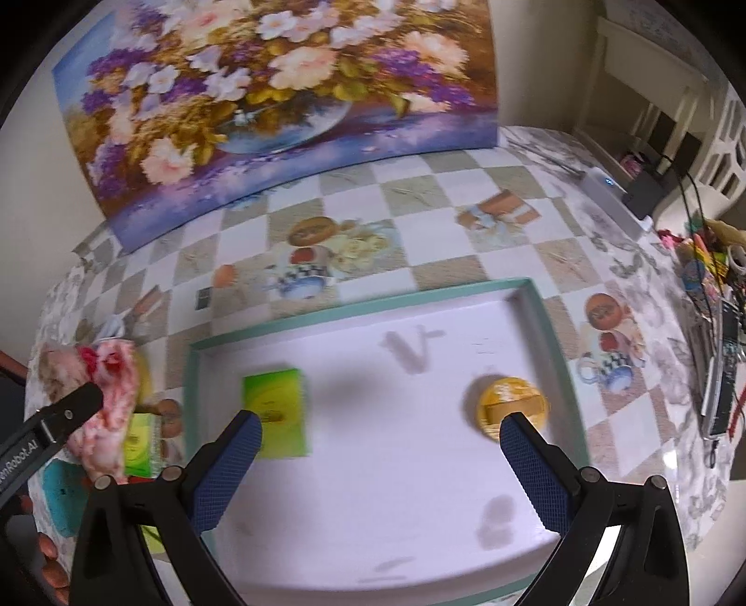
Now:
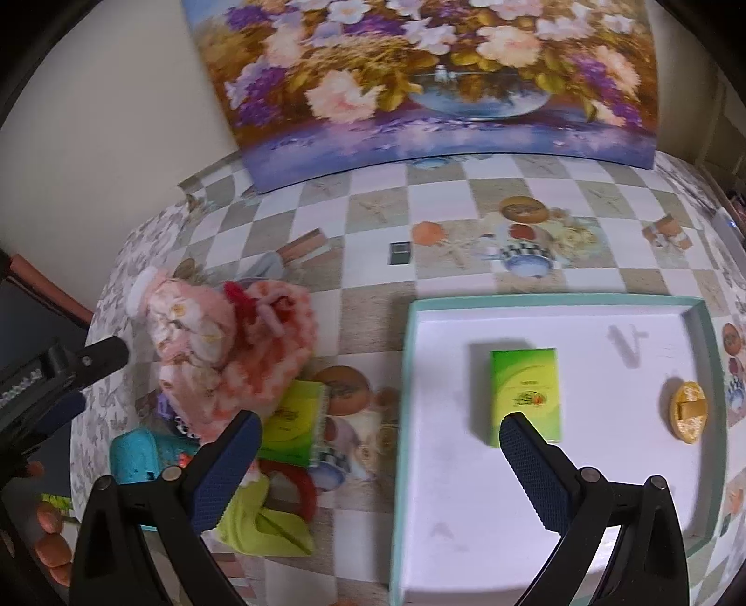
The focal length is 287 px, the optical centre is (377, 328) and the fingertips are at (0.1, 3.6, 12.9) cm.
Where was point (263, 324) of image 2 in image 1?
[100, 376]
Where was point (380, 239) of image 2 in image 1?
[192, 287]
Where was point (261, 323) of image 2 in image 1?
[99, 376]
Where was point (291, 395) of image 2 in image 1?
[132, 425]
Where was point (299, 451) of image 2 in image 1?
[143, 466]
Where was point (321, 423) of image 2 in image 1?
[156, 444]
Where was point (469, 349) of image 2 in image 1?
[238, 376]
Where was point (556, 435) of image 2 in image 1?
[299, 450]
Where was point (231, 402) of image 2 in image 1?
[92, 432]
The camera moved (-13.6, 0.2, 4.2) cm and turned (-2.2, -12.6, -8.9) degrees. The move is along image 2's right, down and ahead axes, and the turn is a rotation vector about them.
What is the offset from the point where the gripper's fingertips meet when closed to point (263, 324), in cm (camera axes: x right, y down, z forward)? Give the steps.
Same point in image 1: (100, 376)
Lens distortion: too large to triangulate
Depth ≈ 17.1 cm
Right of the camera ≈ -7.2 cm
Down from the camera ≈ -0.3 cm
From the fingertips = (right, down, depth) - fingertips = (-7.2, -0.3, 17.1) - (0.1, 3.6, 12.9) = (-7.3, -3.9, 4.2) cm
Is that point where the fingertips would close? no
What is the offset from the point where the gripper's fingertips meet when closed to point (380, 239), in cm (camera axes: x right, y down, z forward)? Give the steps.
Same point in image 1: (192, 287)
Lens distortion: too large to triangulate
Depth ≈ 26.5 cm
Right of the camera ≈ 0.2 cm
Down from the camera ≈ -8.5 cm
From the fingertips = (right, down, depth) - fingertips = (0.2, -8.5, 26.5) - (0.1, 3.6, 12.9) = (0.1, -12.1, 13.6) cm
Is that point where the fingertips would close? no
